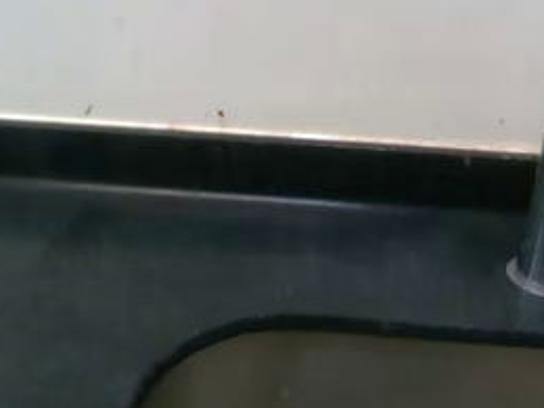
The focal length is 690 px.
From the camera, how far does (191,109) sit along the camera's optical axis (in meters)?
0.505

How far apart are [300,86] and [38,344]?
24.6 centimetres

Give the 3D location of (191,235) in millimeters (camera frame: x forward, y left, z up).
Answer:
(467, 54, -21)

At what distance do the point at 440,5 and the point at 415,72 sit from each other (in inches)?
1.90

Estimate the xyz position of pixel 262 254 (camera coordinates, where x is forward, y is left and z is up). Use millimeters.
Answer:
(446, 5, -32)

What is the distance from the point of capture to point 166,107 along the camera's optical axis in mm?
507

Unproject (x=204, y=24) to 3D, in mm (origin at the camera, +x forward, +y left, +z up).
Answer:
(476, 46, 125)

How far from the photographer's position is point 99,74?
0.501 m

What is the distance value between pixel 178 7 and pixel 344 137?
0.147 m

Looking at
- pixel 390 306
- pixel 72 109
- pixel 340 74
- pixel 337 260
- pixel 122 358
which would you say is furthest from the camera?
pixel 72 109

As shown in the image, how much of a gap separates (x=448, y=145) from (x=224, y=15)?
0.606ft

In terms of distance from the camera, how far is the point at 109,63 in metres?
0.496

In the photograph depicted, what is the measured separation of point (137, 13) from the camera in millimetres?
478

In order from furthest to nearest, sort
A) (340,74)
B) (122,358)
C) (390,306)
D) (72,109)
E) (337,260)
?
(72,109) > (340,74) > (337,260) > (390,306) > (122,358)

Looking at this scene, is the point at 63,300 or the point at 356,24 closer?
the point at 63,300

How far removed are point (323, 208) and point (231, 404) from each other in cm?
19.1

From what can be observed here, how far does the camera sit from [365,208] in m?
0.505

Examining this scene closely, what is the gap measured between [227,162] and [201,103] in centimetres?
4.6

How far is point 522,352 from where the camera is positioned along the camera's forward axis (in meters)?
0.375

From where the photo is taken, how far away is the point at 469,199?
497 millimetres

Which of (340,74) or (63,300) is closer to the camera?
(63,300)

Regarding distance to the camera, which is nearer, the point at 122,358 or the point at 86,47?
the point at 122,358

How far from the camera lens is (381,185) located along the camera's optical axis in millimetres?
499
